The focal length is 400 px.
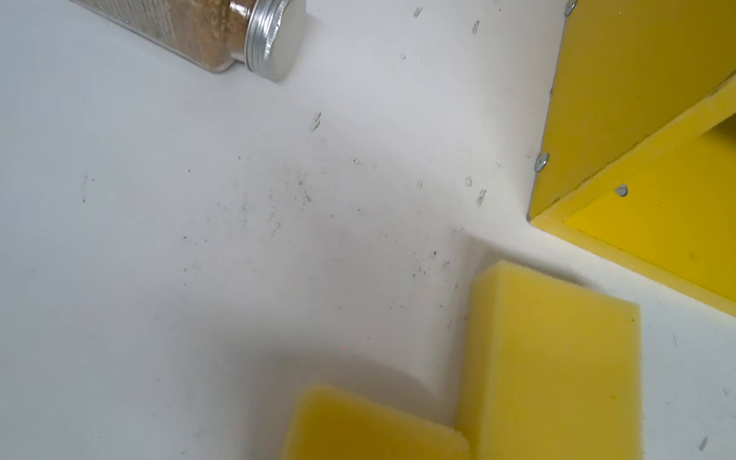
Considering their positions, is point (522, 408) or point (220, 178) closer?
point (522, 408)

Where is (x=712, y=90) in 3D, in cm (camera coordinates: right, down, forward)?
(10.8, -4.1, 13.7)

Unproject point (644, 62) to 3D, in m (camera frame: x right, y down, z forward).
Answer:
(0.116, -0.066, 0.182)

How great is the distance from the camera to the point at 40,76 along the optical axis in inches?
7.72

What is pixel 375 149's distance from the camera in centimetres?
22.5

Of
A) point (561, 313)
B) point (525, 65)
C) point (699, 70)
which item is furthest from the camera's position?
point (525, 65)

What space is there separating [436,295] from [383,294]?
0.028m

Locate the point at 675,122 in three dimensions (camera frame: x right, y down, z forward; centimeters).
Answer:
(10.7, -3.5, 15.0)

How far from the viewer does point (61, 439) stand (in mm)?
145

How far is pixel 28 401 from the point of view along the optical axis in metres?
0.147

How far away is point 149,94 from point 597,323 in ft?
0.783

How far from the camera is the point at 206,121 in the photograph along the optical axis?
208mm

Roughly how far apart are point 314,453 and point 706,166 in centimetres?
27.7

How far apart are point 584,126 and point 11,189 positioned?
0.892ft

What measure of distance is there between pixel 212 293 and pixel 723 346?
0.894 feet

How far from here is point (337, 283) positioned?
7.61 inches

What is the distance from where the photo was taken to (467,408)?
0.176 meters

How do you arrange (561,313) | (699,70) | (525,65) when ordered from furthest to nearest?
(525,65)
(561,313)
(699,70)

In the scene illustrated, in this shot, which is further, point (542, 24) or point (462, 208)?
point (542, 24)

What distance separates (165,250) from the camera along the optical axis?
0.180 meters

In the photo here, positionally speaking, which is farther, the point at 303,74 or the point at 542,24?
the point at 542,24

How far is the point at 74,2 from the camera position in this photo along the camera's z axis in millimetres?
214

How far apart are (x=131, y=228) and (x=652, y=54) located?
0.235 meters
